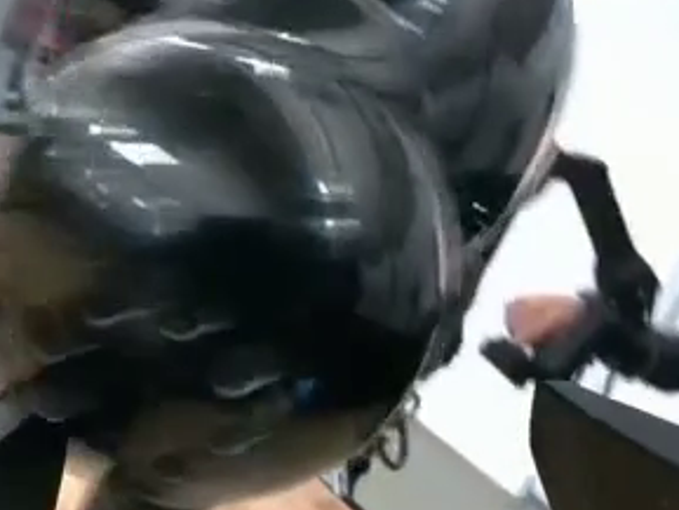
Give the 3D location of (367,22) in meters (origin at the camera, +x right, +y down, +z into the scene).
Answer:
(0.004, -0.033, 0.110)

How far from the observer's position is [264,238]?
0.286ft

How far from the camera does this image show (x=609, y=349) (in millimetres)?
836

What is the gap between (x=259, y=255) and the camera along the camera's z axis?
0.087m

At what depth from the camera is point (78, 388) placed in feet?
0.293

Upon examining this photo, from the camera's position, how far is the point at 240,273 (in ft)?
0.286

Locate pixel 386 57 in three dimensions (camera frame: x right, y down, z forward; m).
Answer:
(0.006, -0.028, 0.110)

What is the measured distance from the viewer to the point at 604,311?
0.824m

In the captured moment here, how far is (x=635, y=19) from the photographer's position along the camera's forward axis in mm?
3713

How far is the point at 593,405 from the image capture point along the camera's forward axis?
10.0 cm

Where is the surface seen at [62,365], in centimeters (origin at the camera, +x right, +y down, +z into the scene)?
(-3.4, 1.3, 8.9)

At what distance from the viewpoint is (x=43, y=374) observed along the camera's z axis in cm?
9.0
